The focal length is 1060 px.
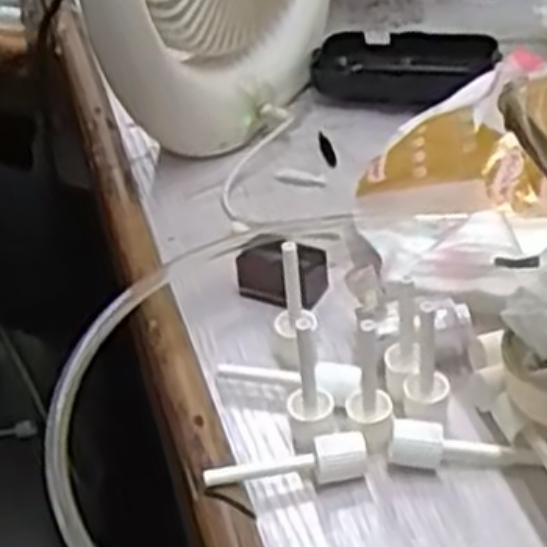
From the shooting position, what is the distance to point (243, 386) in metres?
0.466

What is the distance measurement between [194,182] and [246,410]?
0.186 metres

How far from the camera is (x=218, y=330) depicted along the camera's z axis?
1.648 ft

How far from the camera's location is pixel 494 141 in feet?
1.760

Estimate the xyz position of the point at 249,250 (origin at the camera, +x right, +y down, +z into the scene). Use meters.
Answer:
(-0.011, -0.011, 0.506)

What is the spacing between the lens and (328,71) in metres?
0.656

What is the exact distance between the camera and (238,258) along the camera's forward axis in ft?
1.665

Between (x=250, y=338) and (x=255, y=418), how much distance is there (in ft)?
0.151

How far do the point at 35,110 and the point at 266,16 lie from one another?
0.581 metres

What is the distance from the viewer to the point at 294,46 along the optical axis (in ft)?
2.109

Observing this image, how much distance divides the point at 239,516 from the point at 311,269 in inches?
5.57

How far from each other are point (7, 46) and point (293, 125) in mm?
478

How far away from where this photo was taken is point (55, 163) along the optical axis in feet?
4.137

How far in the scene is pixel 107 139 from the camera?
64.4 centimetres

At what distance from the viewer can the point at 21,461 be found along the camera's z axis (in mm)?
1376

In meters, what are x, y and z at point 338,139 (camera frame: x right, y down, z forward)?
(0.038, -0.078, 0.616)

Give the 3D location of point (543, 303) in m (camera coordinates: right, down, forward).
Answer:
(0.108, 0.012, 0.420)

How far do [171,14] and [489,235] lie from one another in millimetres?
215
